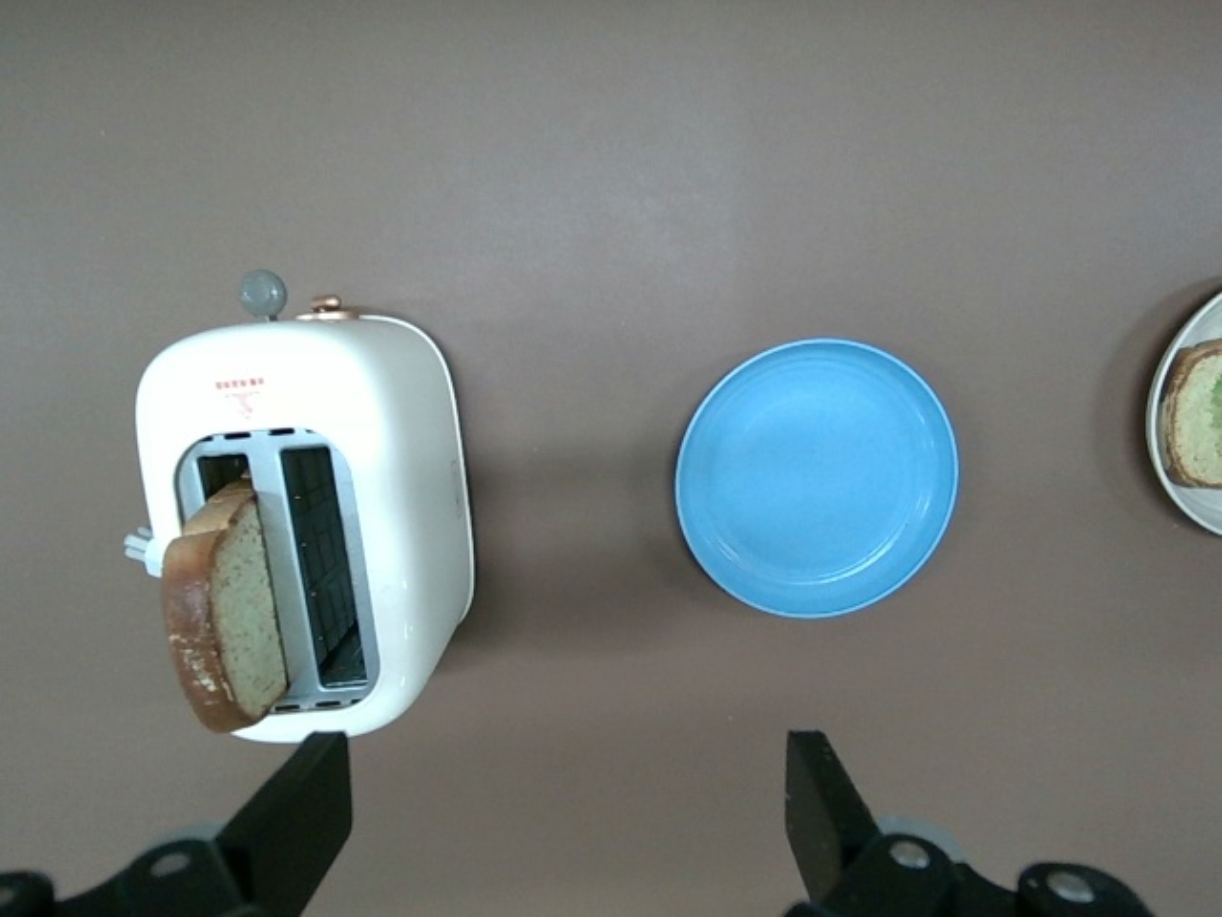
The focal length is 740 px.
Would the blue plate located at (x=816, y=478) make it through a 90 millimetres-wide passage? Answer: no
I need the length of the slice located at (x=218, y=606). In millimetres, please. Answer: 103 millimetres
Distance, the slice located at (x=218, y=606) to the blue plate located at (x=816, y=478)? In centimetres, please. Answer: 38.5 centimetres
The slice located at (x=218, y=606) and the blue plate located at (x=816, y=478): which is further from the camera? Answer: the blue plate
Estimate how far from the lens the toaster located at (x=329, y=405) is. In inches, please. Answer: 14.2 inches
